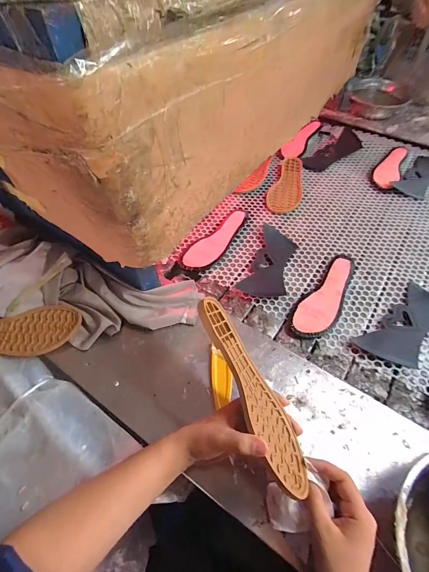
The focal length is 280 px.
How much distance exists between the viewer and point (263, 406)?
0.350m

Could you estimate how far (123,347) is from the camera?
476 mm

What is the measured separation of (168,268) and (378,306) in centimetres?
42.9

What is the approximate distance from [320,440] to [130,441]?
0.264m

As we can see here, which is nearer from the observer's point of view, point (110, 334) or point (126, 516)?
point (126, 516)

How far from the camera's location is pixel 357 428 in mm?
403

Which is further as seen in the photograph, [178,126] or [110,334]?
[110,334]

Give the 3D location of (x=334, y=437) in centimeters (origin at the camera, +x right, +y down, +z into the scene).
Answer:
(17.0, 21.3, 39.9)

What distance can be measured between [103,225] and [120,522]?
353 mm

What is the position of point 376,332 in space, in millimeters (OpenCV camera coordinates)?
(293, 85, 513)

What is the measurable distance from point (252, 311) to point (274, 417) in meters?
0.228

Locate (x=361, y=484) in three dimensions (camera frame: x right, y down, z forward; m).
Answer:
(0.190, 0.257, 0.366)

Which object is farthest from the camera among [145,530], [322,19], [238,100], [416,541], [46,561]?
[145,530]

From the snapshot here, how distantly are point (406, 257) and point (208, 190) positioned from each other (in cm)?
46.3

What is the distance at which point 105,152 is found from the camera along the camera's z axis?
11.76 inches

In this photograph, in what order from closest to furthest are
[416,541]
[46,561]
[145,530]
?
[46,561] < [416,541] < [145,530]

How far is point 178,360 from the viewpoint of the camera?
0.461 meters

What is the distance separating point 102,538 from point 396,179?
950mm

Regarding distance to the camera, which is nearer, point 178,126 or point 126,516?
point 126,516

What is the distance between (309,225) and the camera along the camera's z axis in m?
0.688

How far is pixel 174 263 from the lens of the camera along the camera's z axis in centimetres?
61.6

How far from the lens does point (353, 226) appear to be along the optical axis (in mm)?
686

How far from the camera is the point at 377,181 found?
0.772 metres
